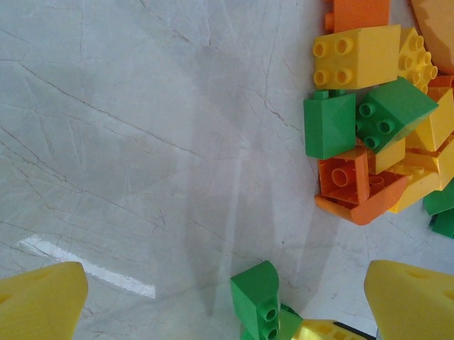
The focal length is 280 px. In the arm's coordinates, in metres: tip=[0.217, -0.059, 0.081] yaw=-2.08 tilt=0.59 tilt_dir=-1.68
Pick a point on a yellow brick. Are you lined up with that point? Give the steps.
Yellow brick: pixel (355, 59)
Where the gripper would land: (158, 212)
Offset right in the picture ~ 0.105 m
Offset up in the picture ~ 0.079 m
Picture right, in the arm's axes = (cos(yaw), sin(yaw)) = (cos(-2.08), sin(-2.08)) = (-0.487, -0.873)
Picture up, in the arm's axes = (-sin(yaw), cos(yaw)) = (0.873, -0.487)
Move = offset right * picture right + offset up * picture up = 0.105 * (-0.487, -0.873) + 0.079 * (0.873, -0.487) = (0.018, -0.130) m
Target = tip + move = (0.217, -0.059) + (0.018, -0.130) = (0.235, -0.189) m
Distance to move = sqrt(0.018**2 + (-0.130)**2) = 0.131 m
Lined up (within 0.02 m)? 0.131 >= 0.02, so no
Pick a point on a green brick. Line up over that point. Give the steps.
Green brick: pixel (330, 137)
Where the gripper would land: (158, 212)
Offset right in the picture ~ 0.108 m
Offset up in the picture ~ 0.034 m
Picture right, in the arm's axes = (cos(yaw), sin(yaw)) = (cos(-2.08), sin(-2.08)) = (-0.487, -0.873)
Picture up, in the arm's axes = (-sin(yaw), cos(yaw)) = (0.873, -0.487)
Move = offset right * picture right + offset up * picture up = 0.108 * (-0.487, -0.873) + 0.034 * (0.873, -0.487) = (-0.023, -0.111) m
Target = tip + move = (0.217, -0.059) + (-0.023, -0.111) = (0.194, -0.170) m
Distance to move = sqrt((-0.023)**2 + (-0.111)**2) = 0.113 m
Lined up before moving (within 0.02 m)? 0.113 >= 0.02, so no
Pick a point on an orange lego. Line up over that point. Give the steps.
Orange lego: pixel (344, 180)
Where the gripper would land: (158, 212)
Offset right in the picture ~ 0.121 m
Offset up in the picture ~ 0.005 m
Picture right, in the arm's axes = (cos(yaw), sin(yaw)) = (cos(-2.08), sin(-2.08)) = (-0.487, -0.873)
Picture up, in the arm's axes = (-sin(yaw), cos(yaw)) = (0.873, -0.487)
Move = offset right * picture right + offset up * picture up = 0.121 * (-0.487, -0.873) + 0.005 * (0.873, -0.487) = (-0.055, -0.108) m
Target = tip + move = (0.217, -0.059) + (-0.055, -0.108) = (0.162, -0.167) m
Distance to move = sqrt((-0.055)**2 + (-0.108)**2) = 0.121 m
Lined up before moving (within 0.02 m)? 0.121 >= 0.02, so no
